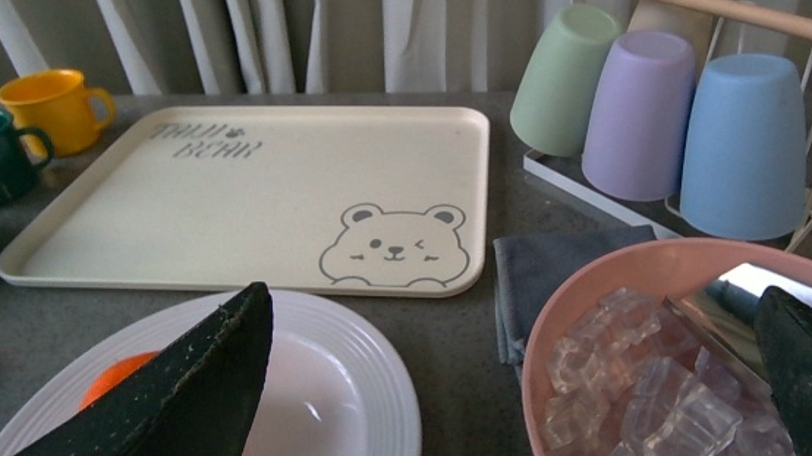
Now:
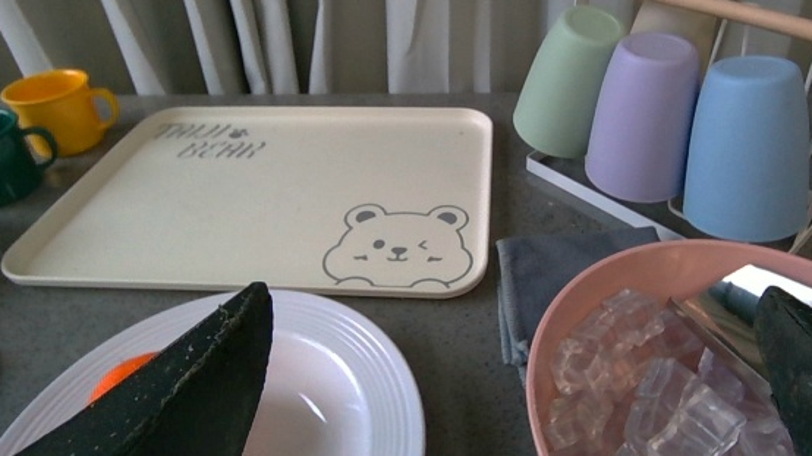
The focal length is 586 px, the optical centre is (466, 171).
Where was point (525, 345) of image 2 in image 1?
[521, 344]
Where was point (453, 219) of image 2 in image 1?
[450, 218]
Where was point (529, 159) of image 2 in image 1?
[526, 157]
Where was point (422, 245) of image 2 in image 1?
[419, 244]
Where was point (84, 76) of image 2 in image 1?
[80, 77]
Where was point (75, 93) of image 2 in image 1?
[71, 93]
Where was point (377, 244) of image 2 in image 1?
[373, 243]
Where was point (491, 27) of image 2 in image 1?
[488, 26]
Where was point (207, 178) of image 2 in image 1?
[203, 178]
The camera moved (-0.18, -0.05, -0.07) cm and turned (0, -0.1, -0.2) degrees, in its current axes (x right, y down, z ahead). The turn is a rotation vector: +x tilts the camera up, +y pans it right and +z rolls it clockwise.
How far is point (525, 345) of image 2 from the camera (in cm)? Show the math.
Same point in image 1: (521, 344)
Lens distortion: small
With the camera's turn undone = (521, 344) rotated by (0, 0.1, 0.2) degrees = (521, 344)
Shift in x = 521 - 525 = -4 px, too small to triangulate
Estimated depth: about 35.5 cm
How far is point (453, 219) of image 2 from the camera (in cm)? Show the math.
Same point in image 1: (450, 218)
Lens distortion: small
With the camera's turn undone = (450, 218) rotated by (0, 0.1, 0.2) degrees = (451, 218)
Shift in x = 451 - 453 = -2 px, too small to triangulate
Estimated depth: about 49.0 cm
